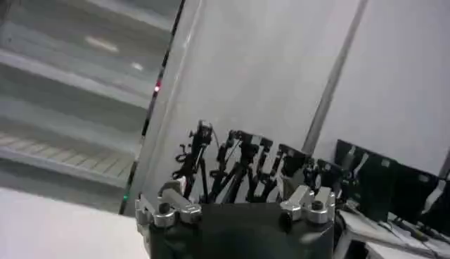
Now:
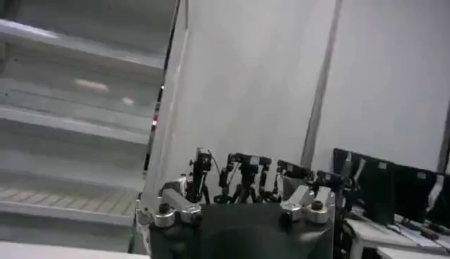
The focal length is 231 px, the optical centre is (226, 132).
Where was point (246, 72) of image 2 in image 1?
[260, 48]
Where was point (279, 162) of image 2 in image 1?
[280, 146]
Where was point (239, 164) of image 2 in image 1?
[239, 142]
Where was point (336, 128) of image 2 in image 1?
[344, 119]
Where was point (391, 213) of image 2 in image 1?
[386, 212]
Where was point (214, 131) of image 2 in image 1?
[219, 105]
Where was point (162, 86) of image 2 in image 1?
[169, 51]
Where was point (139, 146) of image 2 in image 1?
[141, 111]
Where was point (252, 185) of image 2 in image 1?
[250, 164]
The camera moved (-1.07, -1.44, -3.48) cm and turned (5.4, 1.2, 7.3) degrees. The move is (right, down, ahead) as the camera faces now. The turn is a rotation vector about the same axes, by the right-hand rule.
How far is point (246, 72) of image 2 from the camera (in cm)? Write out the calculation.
Match in image 1: (260, 48)
Lens distortion: small
Corrected for the turn = (260, 48) rotated by (-5.4, -1.2, -7.3) degrees = (245, 69)
Parallax in y = 69 - 72 = -3 px, too small to triangulate
Depth ≈ 162.9 cm
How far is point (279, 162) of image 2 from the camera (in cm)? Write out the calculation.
Match in image 1: (280, 146)
Lens distortion: small
Corrected for the turn = (280, 146) rotated by (-5.4, -1.2, -7.3) degrees = (278, 161)
Parallax in x = 278 - 279 = -1 px, too small to triangulate
Depth ≈ 147.7 cm
